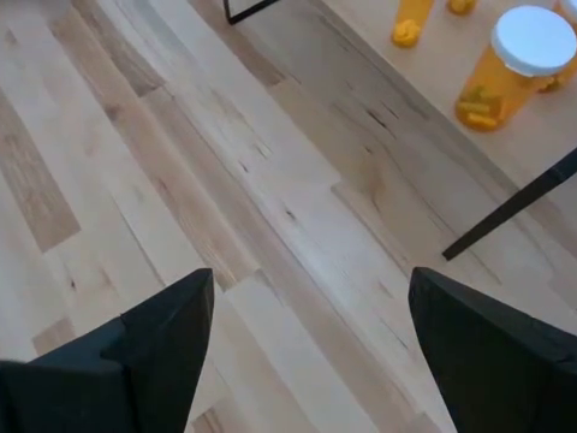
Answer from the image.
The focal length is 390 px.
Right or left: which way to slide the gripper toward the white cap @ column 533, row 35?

right

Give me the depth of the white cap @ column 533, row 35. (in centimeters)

21.8

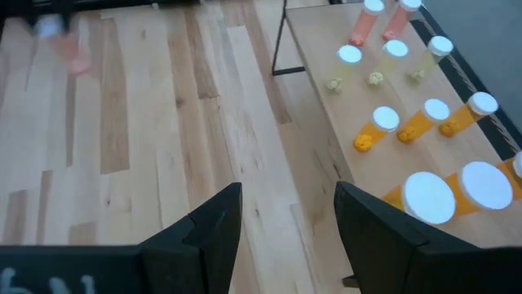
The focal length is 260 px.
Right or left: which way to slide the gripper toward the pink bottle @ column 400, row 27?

right

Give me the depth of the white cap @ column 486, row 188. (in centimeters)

23.3

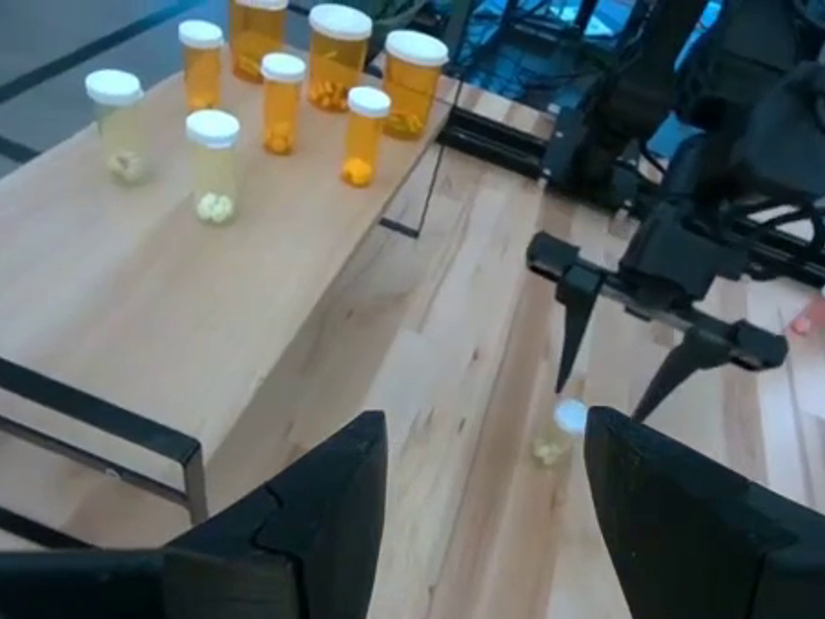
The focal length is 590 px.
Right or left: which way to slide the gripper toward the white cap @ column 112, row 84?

left

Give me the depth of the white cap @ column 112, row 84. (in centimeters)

31.6

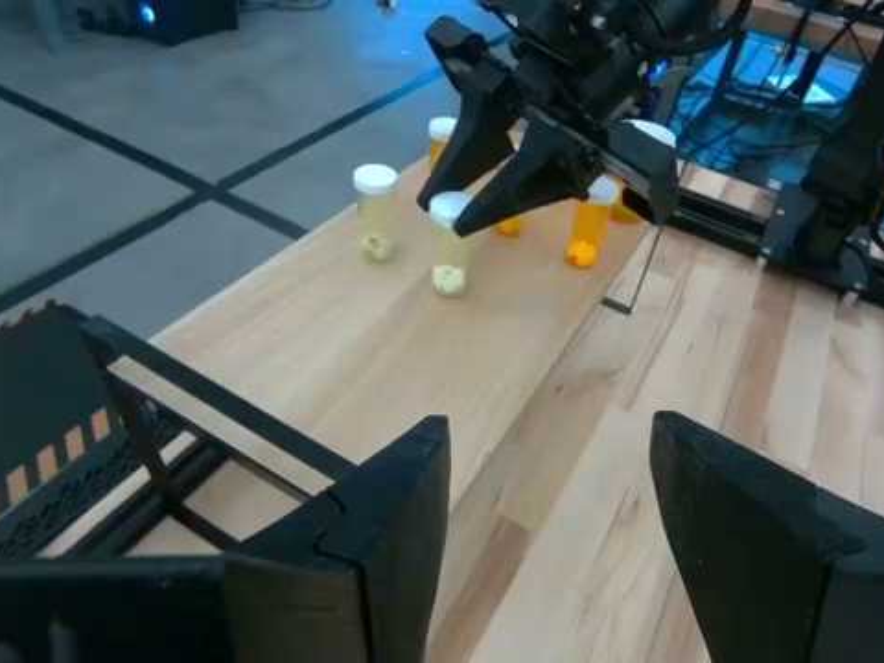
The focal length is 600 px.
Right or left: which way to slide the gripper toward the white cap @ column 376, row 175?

left

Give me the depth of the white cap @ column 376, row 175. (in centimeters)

36.8

